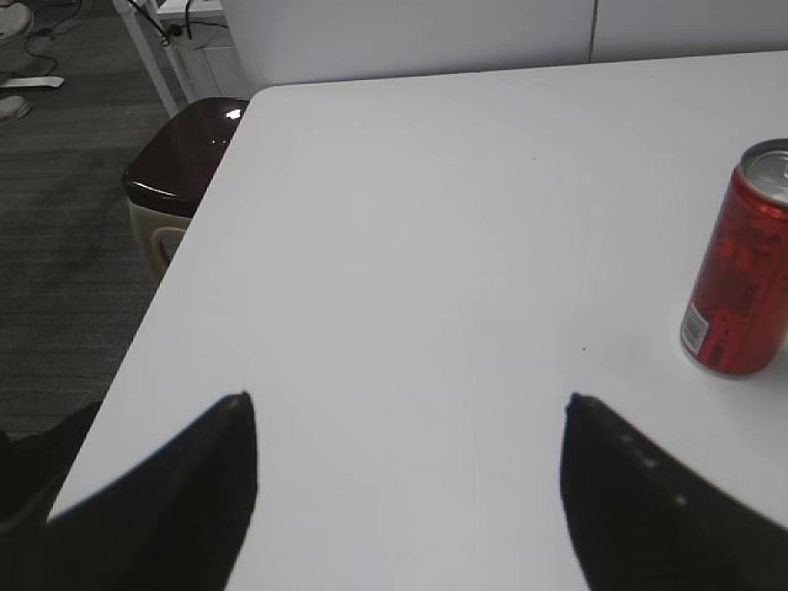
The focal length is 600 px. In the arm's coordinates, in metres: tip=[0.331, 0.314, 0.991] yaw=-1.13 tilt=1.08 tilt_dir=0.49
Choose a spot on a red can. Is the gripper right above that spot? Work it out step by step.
Red can: at (739, 277)
Going straight down, the gripper lands: below the image
Error right in the image ~ 0.165 m
Error up in the image ~ 0.160 m
Image right, in the arm's axes = (cos(yaw), sin(yaw)) = (cos(-1.13), sin(-1.13)) = (0.427, -0.904)
Image up, in the arm's axes = (-sin(yaw), cos(yaw)) = (0.904, 0.427)
Move = error right * image right + error up * image up = 0.165 * (0.427, -0.904) + 0.160 * (0.904, 0.427) = (0.215, -0.081) m
Target = tip + move = (0.331, 0.314) + (0.215, -0.081) = (0.546, 0.233) m
Distance to move = sqrt(0.215**2 + (-0.081)**2) = 0.230 m
Lined up (within 0.02 m)? 0.230 >= 0.02, so no
